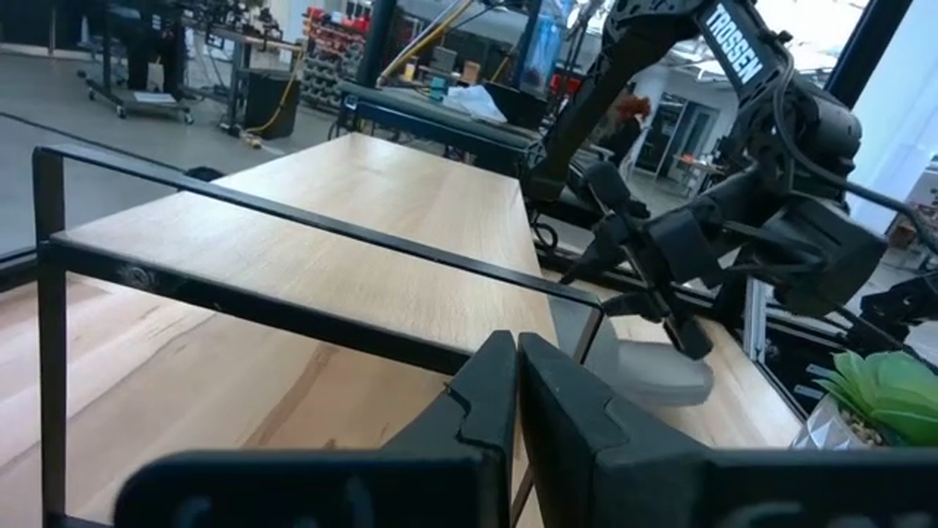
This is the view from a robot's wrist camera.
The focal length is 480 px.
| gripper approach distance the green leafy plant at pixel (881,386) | 5.6 in |
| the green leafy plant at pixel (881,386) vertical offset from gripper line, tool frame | down 4.1 in |
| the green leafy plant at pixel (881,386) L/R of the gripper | right |
